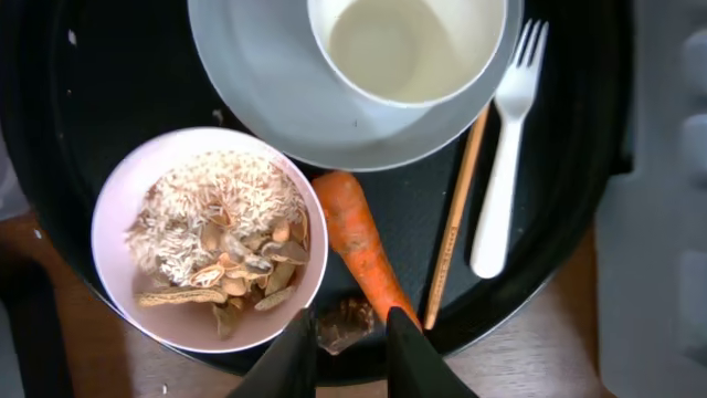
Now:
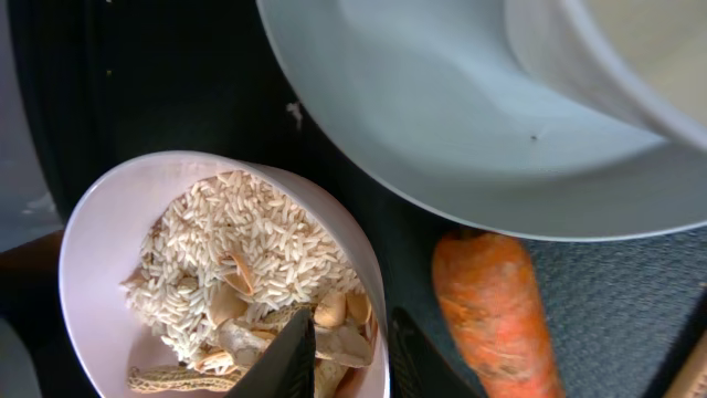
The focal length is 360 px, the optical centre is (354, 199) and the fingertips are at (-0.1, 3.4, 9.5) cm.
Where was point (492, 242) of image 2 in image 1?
[338, 174]
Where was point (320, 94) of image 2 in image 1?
[240, 104]
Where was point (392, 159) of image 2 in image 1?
[283, 138]
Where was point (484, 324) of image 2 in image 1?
[338, 217]
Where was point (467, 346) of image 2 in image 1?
[333, 235]
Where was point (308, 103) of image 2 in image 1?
[233, 109]
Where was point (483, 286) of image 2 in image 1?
[335, 195]
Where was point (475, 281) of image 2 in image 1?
[330, 193]
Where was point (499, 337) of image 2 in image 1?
[347, 223]
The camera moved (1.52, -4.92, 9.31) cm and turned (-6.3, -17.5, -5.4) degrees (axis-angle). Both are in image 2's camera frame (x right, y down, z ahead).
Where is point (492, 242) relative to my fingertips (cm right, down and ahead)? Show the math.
Match in image 1: (338, 174)
Lens distortion: small
Corrected for the turn = (338, 174) rotated by (6.3, 17.5, 5.4) degrees = (455, 136)
Shift in y = 136 - 242 = -106 px
Pixels from centre = 136 - 199 = -63 px
Depth = (focal length * move down - pixels from centre * move ahead) / shift = (360 * (-4.92) - (-63) * 9.31) / (-106) = (-1771.2 - (-586.53)) / (-106) = -1184.67 / (-106) = 11.2 cm
Right of the camera = (x - centre x) * depth / focal length = (492 - 354) * 11.2 / 360 = 4.3 cm
Down from the camera = (y - centre y) * depth / focal length = (242 - 199) * 11.2 / 360 = 1.3 cm
From the fingertips = (right, down, depth) - fingertips = (4.3, 1.3, 11.2) - (-0.1, 3.4, 9.5) = (4.4, -2.1, 1.7) cm
Between the fingers? no
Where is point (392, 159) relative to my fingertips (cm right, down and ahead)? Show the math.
Match in image 1: (283, 138)
Lens distortion: small
Corrected for the turn = (283, 138) rotated by (6.3, 17.5, 5.4) degrees = (402, 96)
Shift in y = 96 - 159 = -63 px
Pixels from centre = 96 - 199 = -103 px
Depth = (focal length * move down - pixels from centre * move ahead) / shift = (360 * (-4.92) - (-103) * 9.31) / (-63) = (-1771.2 - (-958.93)) / (-63) = -812.27 / (-63) = 12.9 cm
Right of the camera = (x - centre x) * depth / focal length = (392 - 354) * 12.9 / 360 = 1.4 cm
Down from the camera = (y - centre y) * depth / focal length = (159 - 199) * 12.9 / 360 = -1.4 cm
From the fingertips = (right, down, depth) - fingertips = (1.4, -1.4, 12.9) - (-0.1, 3.4, 9.5) = (1.5, -4.8, 3.4) cm
Between the fingers? no
